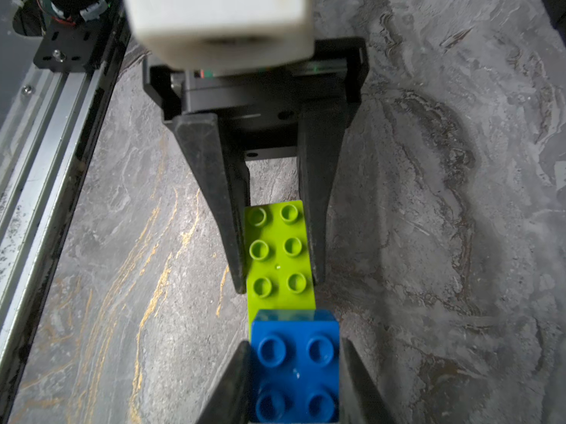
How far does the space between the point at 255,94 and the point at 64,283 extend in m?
0.246

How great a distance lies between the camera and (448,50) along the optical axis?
297mm

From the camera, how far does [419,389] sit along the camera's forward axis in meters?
0.194

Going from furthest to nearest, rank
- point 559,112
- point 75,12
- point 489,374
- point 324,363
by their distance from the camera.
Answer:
point 75,12 → point 559,112 → point 489,374 → point 324,363

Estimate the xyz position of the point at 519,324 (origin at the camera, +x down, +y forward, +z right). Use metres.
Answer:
(0.087, 0.203, 0.197)

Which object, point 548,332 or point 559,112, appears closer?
point 548,332

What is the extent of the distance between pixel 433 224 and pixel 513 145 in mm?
126

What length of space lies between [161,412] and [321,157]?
216mm

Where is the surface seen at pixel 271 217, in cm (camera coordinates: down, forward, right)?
(0.2, 13.3, -0.6)

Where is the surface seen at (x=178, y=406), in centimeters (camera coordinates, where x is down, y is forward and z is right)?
(13.9, 20.2, -7.9)

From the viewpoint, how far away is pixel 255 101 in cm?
11.0

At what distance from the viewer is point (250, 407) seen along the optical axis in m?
0.087

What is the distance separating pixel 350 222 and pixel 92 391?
245 millimetres

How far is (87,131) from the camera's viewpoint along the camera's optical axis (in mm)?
297

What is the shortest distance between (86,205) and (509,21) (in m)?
0.529

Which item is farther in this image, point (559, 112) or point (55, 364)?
point (559, 112)

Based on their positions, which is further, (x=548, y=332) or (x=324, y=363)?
(x=548, y=332)

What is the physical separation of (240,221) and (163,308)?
0.145 meters

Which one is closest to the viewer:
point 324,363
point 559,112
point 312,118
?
point 324,363

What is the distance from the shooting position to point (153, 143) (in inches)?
11.06

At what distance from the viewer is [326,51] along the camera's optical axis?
0.113 m

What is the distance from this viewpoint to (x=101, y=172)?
274mm

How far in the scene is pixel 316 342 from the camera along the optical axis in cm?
8.9
